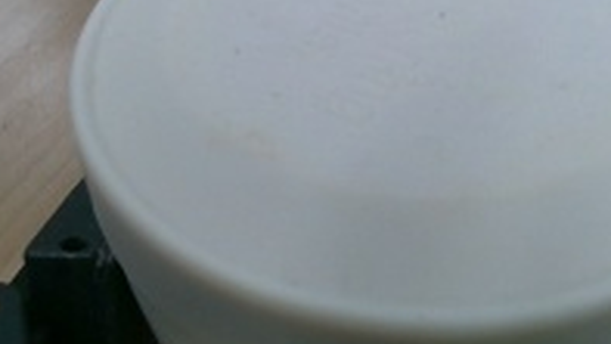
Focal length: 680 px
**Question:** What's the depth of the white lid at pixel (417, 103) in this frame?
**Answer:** 63 mm

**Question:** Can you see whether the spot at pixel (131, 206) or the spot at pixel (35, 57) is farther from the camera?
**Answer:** the spot at pixel (35, 57)

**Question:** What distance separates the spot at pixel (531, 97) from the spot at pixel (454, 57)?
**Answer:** 8 mm

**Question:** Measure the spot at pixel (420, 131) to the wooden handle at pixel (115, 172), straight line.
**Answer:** wooden handle not found

